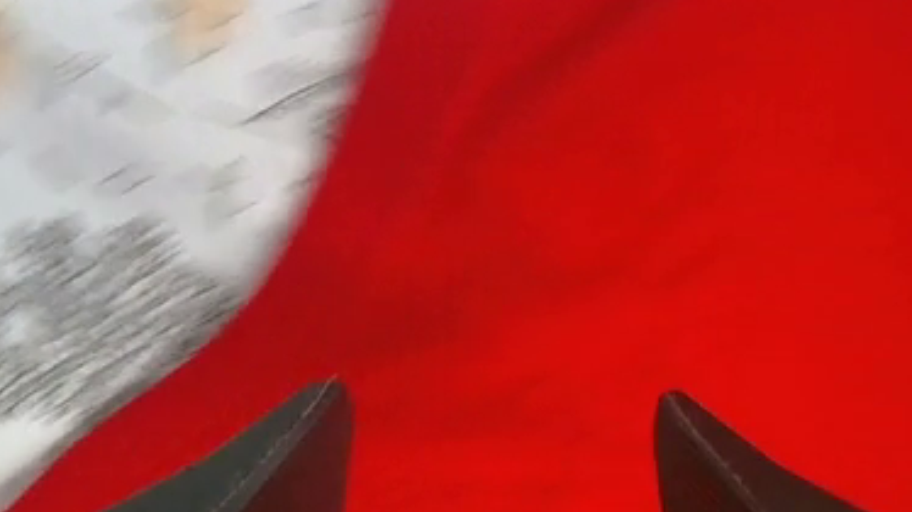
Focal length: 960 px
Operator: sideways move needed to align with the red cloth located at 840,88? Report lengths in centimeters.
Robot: Right: 6.7 centimeters.
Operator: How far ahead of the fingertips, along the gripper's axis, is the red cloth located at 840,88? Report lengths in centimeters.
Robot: ~6.9 centimeters.
